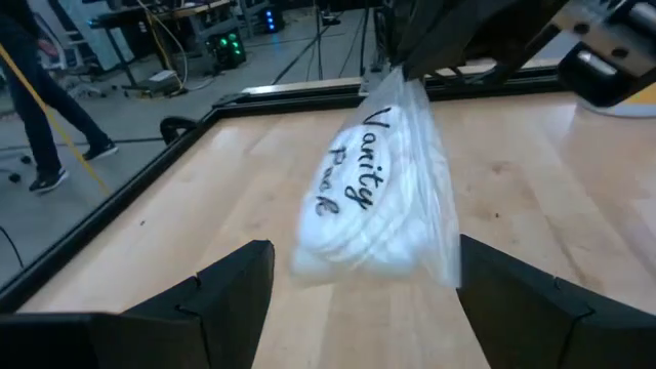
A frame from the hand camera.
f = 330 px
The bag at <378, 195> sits 1.8 centimetres from the gripper's fingertips.
